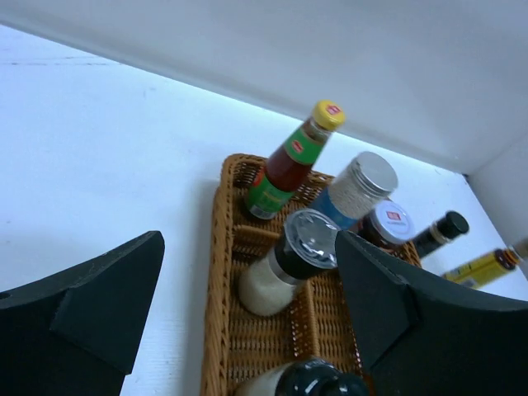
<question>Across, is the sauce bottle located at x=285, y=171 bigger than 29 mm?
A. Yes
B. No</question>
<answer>A</answer>
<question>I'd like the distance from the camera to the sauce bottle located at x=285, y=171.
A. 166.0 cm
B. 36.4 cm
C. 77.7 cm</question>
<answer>B</answer>
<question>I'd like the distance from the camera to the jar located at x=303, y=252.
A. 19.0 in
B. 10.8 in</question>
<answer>B</answer>
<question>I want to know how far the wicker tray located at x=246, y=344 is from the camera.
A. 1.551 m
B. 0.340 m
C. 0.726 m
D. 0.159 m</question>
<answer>B</answer>
